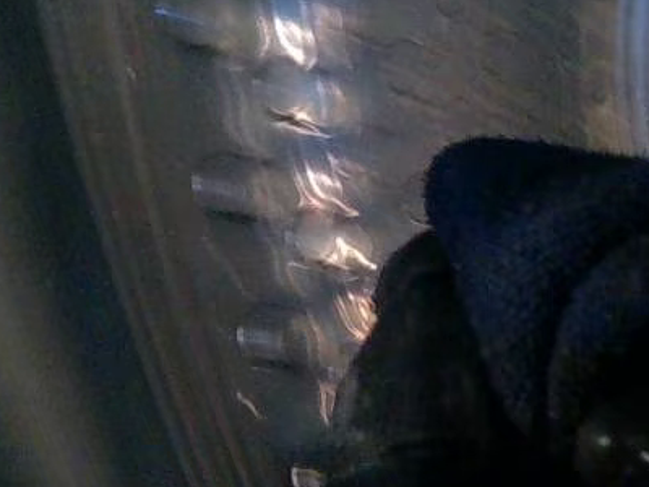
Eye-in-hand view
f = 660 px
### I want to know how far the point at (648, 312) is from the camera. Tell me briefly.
2in.

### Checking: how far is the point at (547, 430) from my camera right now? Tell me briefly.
Roughly 2in from the viewpoint.

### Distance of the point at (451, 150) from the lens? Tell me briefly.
3in from the camera.

